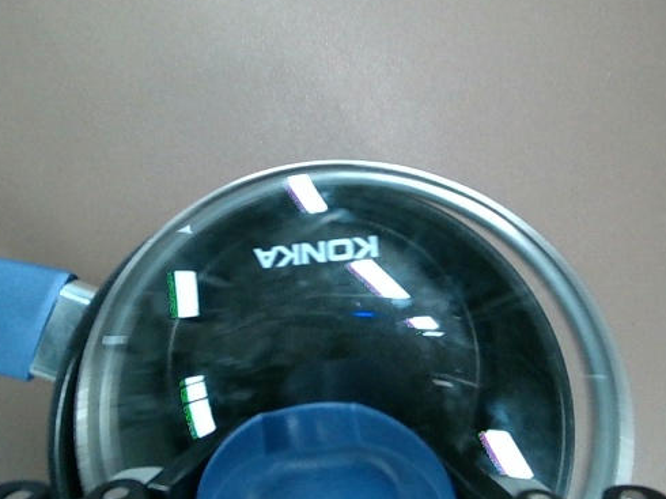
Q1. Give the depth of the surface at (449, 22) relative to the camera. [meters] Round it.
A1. Roughly 0.25 meters from the viewpoint.

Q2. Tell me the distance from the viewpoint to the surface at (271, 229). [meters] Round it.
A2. Looks like 0.17 meters.

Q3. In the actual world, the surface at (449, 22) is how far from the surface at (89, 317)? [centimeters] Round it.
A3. It's about 20 centimeters.

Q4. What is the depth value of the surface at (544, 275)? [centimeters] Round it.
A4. Maybe 19 centimeters.

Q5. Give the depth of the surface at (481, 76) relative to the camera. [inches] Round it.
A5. I'd say 10 inches.

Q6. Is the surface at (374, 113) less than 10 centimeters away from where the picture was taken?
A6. nope

